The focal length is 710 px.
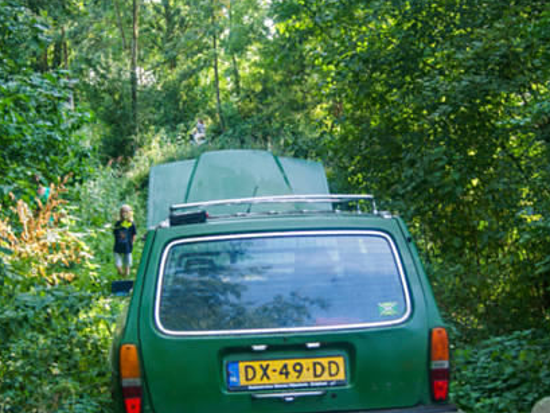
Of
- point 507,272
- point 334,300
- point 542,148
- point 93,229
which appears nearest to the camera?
point 334,300

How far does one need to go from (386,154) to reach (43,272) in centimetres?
488

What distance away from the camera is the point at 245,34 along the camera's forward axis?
3373 cm

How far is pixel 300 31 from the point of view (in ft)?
38.2

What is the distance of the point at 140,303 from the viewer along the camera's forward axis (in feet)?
12.9

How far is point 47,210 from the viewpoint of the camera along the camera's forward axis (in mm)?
10366

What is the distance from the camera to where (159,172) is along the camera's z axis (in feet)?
32.1

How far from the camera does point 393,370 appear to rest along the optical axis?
153 inches

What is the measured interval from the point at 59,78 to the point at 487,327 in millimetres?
5322

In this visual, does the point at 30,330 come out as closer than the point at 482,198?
Yes

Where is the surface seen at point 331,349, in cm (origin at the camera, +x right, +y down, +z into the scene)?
(31, 79, 388)

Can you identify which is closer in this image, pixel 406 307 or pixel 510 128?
pixel 406 307

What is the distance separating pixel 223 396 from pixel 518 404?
9.12ft

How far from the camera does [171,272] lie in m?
4.04

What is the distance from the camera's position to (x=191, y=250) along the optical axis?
4088mm

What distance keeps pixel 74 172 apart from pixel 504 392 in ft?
16.0

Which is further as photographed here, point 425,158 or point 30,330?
point 425,158

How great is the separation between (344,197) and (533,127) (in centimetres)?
298

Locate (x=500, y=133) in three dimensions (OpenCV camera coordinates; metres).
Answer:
(2.55, -0.82, 8.04)

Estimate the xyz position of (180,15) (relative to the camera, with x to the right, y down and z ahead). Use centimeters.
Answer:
(-540, -1092, 4091)

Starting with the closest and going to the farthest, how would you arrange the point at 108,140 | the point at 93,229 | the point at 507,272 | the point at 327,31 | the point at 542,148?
the point at 542,148 → the point at 507,272 → the point at 327,31 → the point at 93,229 → the point at 108,140

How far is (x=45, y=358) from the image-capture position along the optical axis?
16.4 feet

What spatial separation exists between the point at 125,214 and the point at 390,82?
641 centimetres
